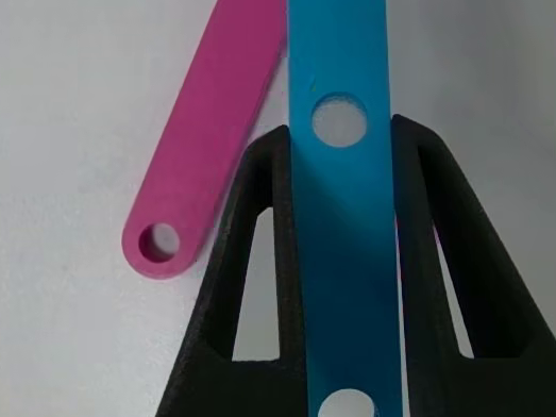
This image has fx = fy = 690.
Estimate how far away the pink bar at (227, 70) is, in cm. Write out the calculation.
Real size: about 1.8 cm
Edges: (195, 57), (269, 87)
Size in pixels = sqrt((269 - 195)^2 + (87 - 57)^2) = 80 px
Distance = focal length * real size / size in pixels = 690 * 1.8 / 80 = 15.5 cm
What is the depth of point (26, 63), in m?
0.168
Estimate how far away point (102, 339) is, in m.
0.162
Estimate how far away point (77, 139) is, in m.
0.166
